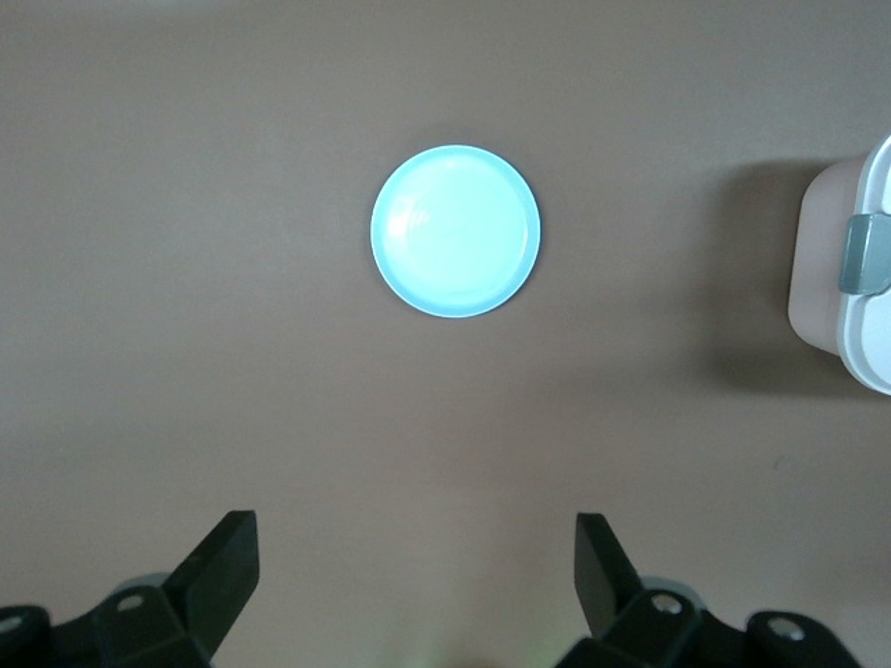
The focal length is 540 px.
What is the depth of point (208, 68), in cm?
59.3
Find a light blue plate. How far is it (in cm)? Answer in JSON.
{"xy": [457, 230], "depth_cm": 59.8}
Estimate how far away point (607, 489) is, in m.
0.643
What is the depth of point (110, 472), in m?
0.681
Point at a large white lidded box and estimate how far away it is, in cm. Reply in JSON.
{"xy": [849, 279], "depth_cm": 44.2}
